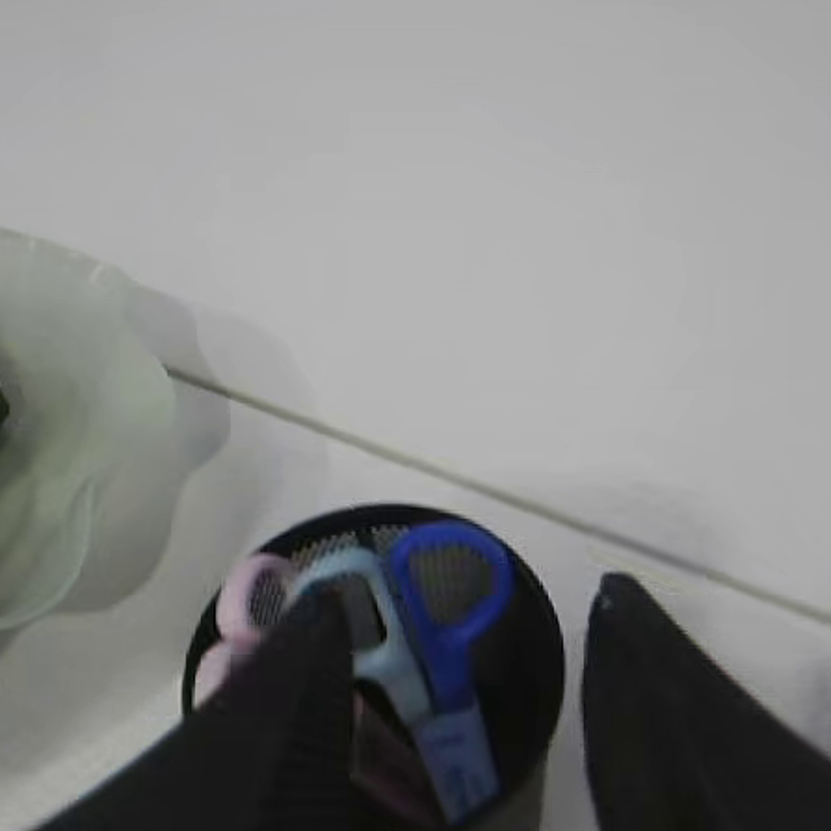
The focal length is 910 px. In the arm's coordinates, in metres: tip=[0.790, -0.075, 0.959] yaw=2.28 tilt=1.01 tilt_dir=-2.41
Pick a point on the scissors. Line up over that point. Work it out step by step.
Scissors: at (434, 640)
Going straight down, the gripper lands at: (470, 760)
Error right in the image ≈ -0.007 m
Error up in the image ≈ 0.022 m
Image right, in the arm's axes = (cos(yaw), sin(yaw)) = (cos(2.28), sin(2.28)) = (-0.651, 0.759)
Image up, in the arm's axes = (-sin(yaw), cos(yaw)) = (-0.759, -0.651)
Move = error right × image right + error up × image up = -0.007 × (-0.651, 0.759) + 0.022 × (-0.759, -0.651) = (-0.012, -0.020) m
Target = tip + move = (0.790, -0.075) + (-0.012, -0.020) = (0.778, -0.095) m
Length of the move = √((-0.012)² + (-0.020)²) = 0.023 m
Lined up to begin with (within 0.02 m)? 0.023 ≥ 0.02, so no
